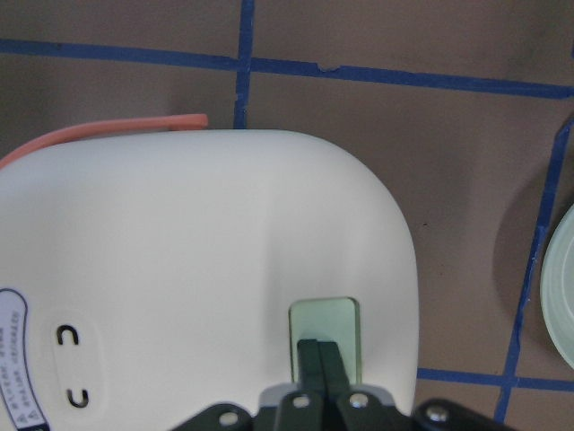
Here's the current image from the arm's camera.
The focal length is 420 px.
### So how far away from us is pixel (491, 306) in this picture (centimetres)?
about 34.4 cm

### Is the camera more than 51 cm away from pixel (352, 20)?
no

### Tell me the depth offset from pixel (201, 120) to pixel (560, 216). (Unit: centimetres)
about 14.6 cm

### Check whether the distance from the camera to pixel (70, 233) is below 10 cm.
no

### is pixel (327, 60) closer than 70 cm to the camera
yes

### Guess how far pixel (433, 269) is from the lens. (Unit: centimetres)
about 33.9 cm

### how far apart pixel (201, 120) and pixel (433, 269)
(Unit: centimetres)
about 23.7 cm

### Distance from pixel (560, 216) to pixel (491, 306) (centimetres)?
about 8.9 cm

